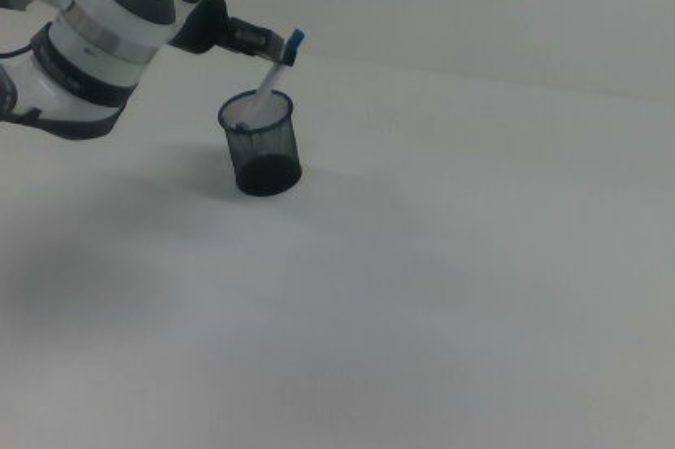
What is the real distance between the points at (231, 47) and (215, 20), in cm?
5.3
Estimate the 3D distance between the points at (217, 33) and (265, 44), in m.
0.055
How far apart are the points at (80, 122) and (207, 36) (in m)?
0.195
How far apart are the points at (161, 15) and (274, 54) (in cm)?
22.5
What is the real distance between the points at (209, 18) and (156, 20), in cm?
15.7
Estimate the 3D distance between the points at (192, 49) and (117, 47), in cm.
18.5
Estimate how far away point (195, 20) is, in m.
1.046
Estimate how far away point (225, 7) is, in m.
1.076
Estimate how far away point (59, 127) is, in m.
0.915
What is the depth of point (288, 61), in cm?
116.3
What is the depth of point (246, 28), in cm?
108.6
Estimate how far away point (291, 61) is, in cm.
116.5
